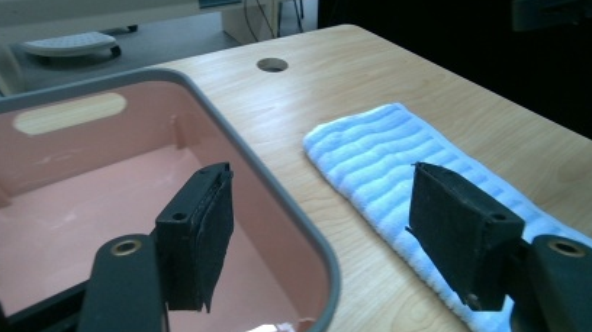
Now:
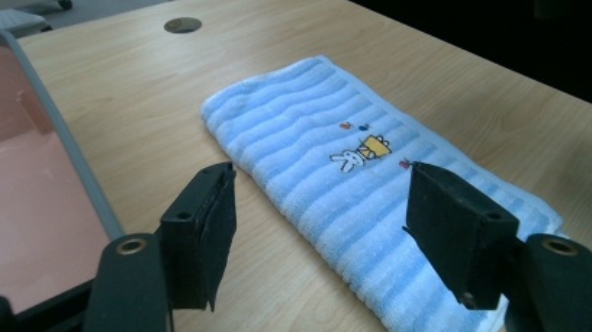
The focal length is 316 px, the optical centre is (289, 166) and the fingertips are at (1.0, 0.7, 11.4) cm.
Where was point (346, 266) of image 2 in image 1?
[438, 278]
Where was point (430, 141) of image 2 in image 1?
[497, 185]
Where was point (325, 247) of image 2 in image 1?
[419, 262]
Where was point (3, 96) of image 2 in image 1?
[161, 118]
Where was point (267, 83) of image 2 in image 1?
[355, 123]
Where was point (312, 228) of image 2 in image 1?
[408, 245]
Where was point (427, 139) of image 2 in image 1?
[494, 183]
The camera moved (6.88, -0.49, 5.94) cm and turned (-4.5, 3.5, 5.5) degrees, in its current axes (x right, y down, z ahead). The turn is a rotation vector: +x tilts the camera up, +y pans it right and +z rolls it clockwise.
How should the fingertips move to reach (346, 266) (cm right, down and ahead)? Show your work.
Match in image 1: (438, 278)
Lens distortion: small
Corrected for the turn = (438, 278) rotated by (4.5, -3.5, -5.5) degrees = (420, 235)
Shift in x = 420 - 346 = 74 px
Pixels from centre = 420 - 289 = 131 px
Depth = (focal length · move right - pixels from centre · move ahead) / shift = (316 · 6.88 - 131 · 5.94) / 74 = (2174.08 - 778.14) / 74 = 1395.94 / 74 = 18.9 cm
Right of the camera = (x - centre x) · depth / focal length = (346 - 289) · 18.9 / 316 = 3.4 cm
Down from the camera = (y - centre y) · depth / focal length = (266 - 166) · 18.9 / 316 = 6.0 cm
From the fingertips = (right, down, depth) - fingertips = (3.4, 6.0, 18.9) - (1.0, 0.7, 11.4) = (2.4, 5.3, 7.5) cm
Between the fingers? no
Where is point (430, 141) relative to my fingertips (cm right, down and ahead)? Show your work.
Match in image 1: (497, 185)
Lens distortion: small
Corrected for the turn = (497, 185) rotated by (4.5, -3.5, -5.5) degrees = (470, 142)
Shift in x = 470 - 430 = 40 px
Pixels from centre = 470 - 289 = 181 px
Depth = (focal length · move right - pixels from centre · move ahead) / shift = (316 · 6.88 - 181 · 5.94) / 40 = (2174.08 - 1075.14) / 40 = 1098.94 / 40 = 27.5 cm
Right of the camera = (x - centre x) · depth / focal length = (430 - 289) · 27.5 / 316 = 12.3 cm
Down from the camera = (y - centre y) · depth / focal length = (141 - 166) · 27.5 / 316 = -2.2 cm
From the fingertips = (right, down, depth) - fingertips = (12.3, -2.2, 27.5) - (1.0, 0.7, 11.4) = (11.3, -2.9, 16.1) cm
Between the fingers? no
